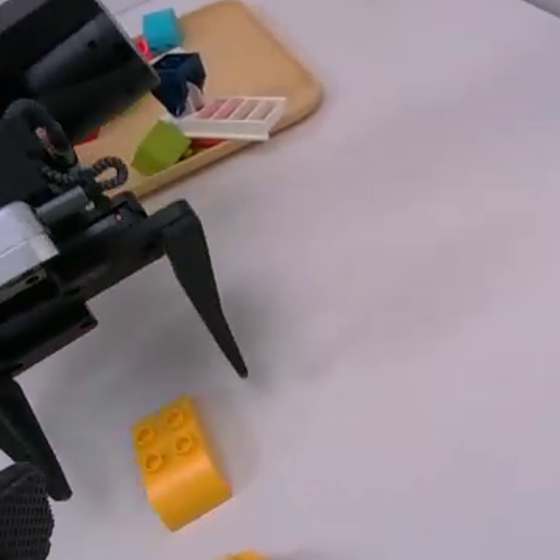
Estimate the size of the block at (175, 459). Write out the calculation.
True size ≈ 5.3 cm
Endpoints: (155, 414), (199, 514)
Size in pixels = √((199 − 155)² + (514 − 414)²) = 109 px
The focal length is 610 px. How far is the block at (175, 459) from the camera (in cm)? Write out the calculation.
Depth = focal length × true size ÷ size in pixels = 610 × 5.3 ÷ 109 = 29.7 cm
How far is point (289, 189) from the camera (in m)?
0.426
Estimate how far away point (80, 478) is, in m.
0.313
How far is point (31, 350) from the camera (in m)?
0.280
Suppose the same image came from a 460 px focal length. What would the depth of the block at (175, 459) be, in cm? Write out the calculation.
Depth = focal length × true size ÷ size in pixels = 460 × 5.3 ÷ 109 = 22.4 cm
